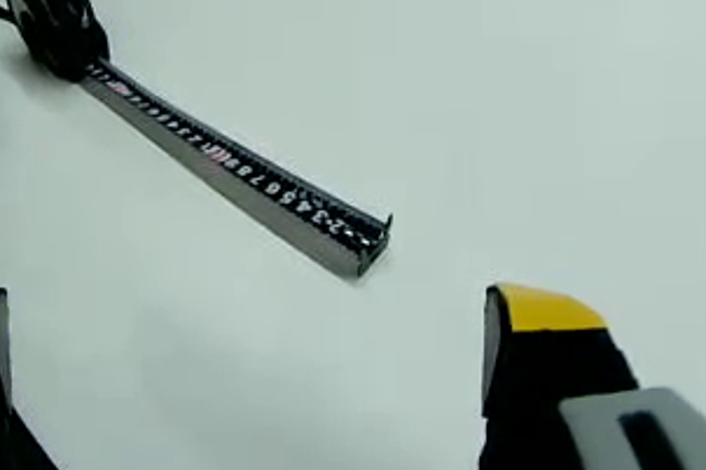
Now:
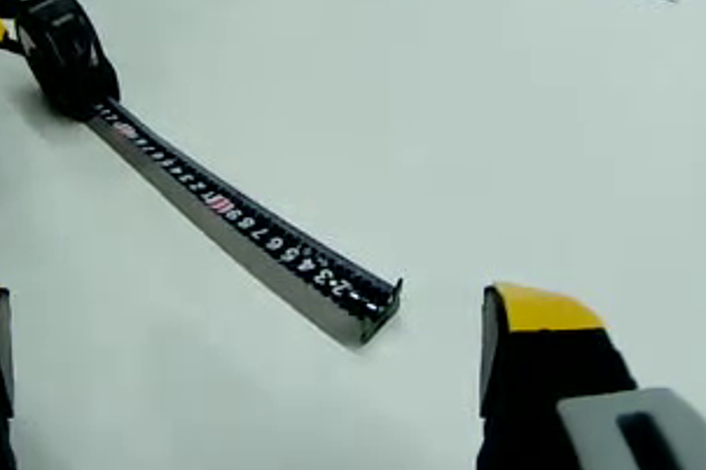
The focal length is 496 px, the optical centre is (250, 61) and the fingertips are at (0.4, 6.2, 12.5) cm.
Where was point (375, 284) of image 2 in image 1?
[367, 221]
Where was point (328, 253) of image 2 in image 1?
[323, 195]
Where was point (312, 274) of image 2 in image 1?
[309, 214]
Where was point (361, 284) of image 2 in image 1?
[354, 222]
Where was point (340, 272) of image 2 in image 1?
[334, 212]
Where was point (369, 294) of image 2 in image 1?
[362, 231]
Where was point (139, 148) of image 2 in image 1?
[133, 105]
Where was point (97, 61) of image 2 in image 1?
[87, 23]
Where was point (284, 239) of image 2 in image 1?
[281, 184]
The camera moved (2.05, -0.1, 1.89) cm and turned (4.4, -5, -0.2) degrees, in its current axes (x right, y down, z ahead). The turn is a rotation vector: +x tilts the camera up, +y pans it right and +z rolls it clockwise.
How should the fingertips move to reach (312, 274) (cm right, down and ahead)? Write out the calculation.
Match in image 1: (309, 214)
Lens distortion: noticeable, but triangulation still works here
Without the rotation = (309, 214) rotated by (-4.4, 5, 0.2) degrees = (355, 260)
Parallax in x = 355 - 312 = 43 px
Pixels from centre = 355 - 250 = 105 px
Depth = (focal length · move right - pixels from centre · move ahead) / parallax = (496 · 2.05 - 105 · 1.89) / 43 = (1016.8 - 198.45) / 43 = 818.35 / 43 = 19.0 cm
Right of the camera ≈ 2.6 cm
Down from the camera ≈ 8.8 cm
Offset = (right, down, depth) - fingertips = (2.6, 8.8, 19.0) - (0.4, 6.2, 12.5) = (2.2, 2.6, 6.5) cm
Would the fingertips close on that exact spot? no
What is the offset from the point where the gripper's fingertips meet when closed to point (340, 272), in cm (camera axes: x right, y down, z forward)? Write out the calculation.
Match in image 1: (334, 212)
Lens distortion: noticeable, but triangulation still works here
Without the rotation = (334, 212) rotated by (-4.4, 5, 0.2) degrees = (382, 258)
Parallax in x = 382 - 340 = 42 px
Pixels from centre = 382 - 250 = 132 px
Depth = (focal length · move right - pixels from centre · move ahead) / parallax = (496 · 2.05 - 132 · 1.89) / 42 = (1016.8 - 249.48) / 42 = 767.32 / 42 = 18.3 cm
Right of the camera ≈ 3.6 cm
Down from the camera ≈ 8.4 cm
Offset = (right, down, depth) - fingertips = (3.6, 8.4, 18.3) - (0.4, 6.2, 12.5) = (3.2, 2.2, 5.8) cm
Would the fingertips close on that exact spot? no
